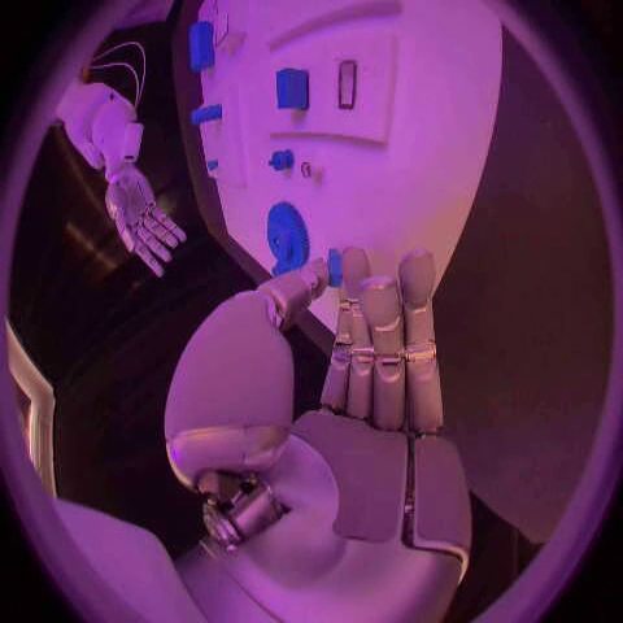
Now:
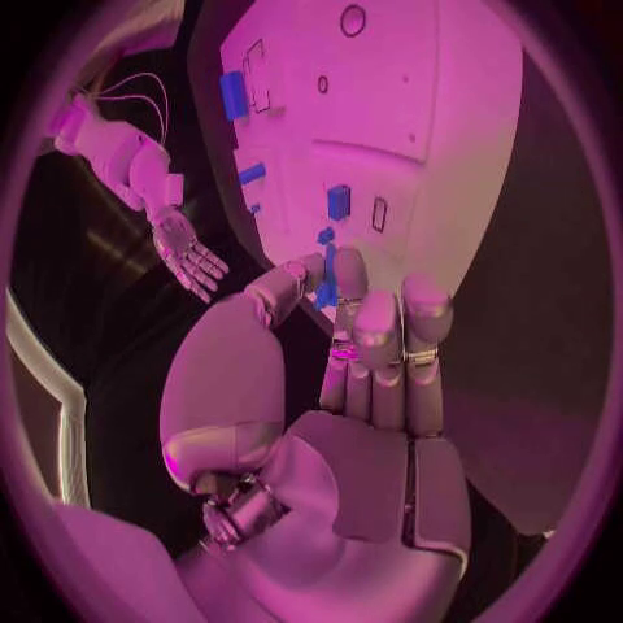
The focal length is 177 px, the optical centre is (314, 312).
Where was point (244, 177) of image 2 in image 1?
[199, 116]
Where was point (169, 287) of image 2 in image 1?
[138, 286]
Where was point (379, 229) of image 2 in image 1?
[347, 111]
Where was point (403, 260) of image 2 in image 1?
[384, 150]
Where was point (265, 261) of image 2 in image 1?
[227, 240]
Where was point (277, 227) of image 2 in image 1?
[234, 184]
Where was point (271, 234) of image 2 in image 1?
[230, 197]
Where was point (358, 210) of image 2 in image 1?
[320, 100]
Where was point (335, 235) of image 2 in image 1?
[294, 158]
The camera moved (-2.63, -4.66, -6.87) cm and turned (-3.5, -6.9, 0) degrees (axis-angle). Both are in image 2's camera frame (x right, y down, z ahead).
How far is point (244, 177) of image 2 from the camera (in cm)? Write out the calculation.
Same point in image 1: (199, 116)
Lens distortion: too large to triangulate
Estimated depth ~ 20.3 cm
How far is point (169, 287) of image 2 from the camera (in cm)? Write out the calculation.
Same point in image 1: (138, 286)
Lens distortion: too large to triangulate
Estimated depth ~ 101.5 cm
